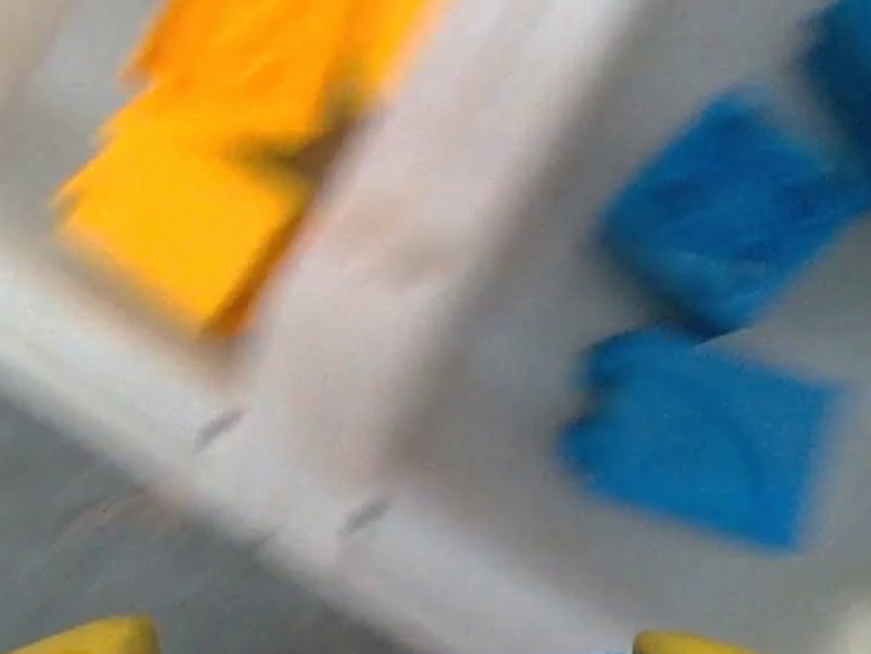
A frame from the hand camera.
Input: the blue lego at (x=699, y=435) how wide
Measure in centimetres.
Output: 3.9
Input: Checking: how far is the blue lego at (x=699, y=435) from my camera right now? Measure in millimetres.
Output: 163
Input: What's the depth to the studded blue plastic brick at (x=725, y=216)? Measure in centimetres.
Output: 15.9
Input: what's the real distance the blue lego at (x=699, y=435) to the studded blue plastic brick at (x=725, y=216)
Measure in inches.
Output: 1.5
